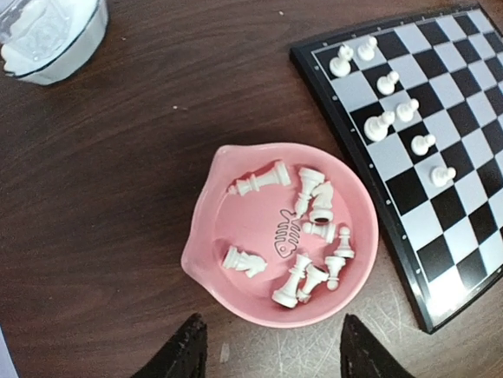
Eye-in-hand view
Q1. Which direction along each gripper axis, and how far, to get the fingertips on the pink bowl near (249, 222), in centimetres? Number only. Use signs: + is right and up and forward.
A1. (-1.9, -3.4, 12.2)

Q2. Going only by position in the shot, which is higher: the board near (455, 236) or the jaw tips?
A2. the board near (455, 236)

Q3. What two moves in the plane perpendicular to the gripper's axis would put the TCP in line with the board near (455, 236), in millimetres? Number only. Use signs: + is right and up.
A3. (156, -47)

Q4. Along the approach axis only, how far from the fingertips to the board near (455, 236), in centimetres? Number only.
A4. 11.2

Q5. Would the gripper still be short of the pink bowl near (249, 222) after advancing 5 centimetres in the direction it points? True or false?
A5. true

